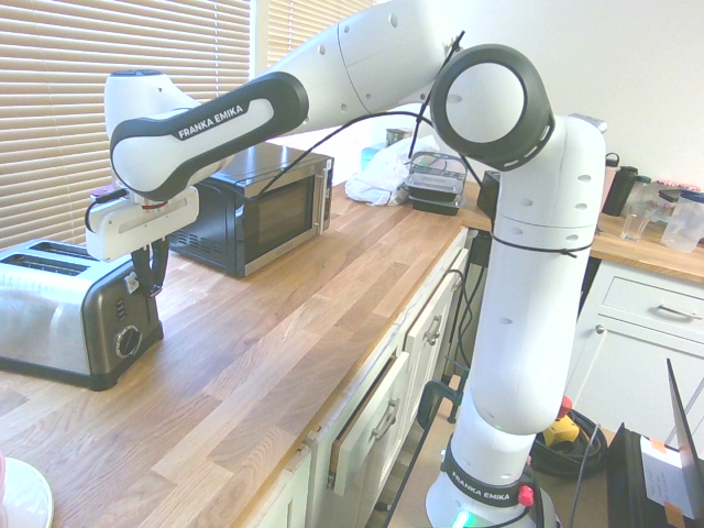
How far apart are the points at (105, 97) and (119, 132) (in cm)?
12.1
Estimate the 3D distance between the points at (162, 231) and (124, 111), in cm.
20.4
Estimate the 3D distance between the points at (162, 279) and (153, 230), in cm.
11.0
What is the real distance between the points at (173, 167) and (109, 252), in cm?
21.2
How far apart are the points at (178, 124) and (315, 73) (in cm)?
16.1
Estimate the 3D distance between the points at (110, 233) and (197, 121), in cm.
24.9
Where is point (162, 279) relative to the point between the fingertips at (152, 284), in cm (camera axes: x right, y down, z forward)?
1.6, -0.8, 0.3
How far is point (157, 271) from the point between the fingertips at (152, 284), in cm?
2.6
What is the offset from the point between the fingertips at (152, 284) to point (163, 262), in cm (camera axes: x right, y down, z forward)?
2.4, -3.9, -1.0
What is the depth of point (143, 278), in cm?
73.0
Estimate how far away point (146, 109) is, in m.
0.577
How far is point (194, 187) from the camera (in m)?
0.735
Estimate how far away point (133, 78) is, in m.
0.560
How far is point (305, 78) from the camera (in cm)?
46.5
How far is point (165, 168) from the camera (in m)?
0.501
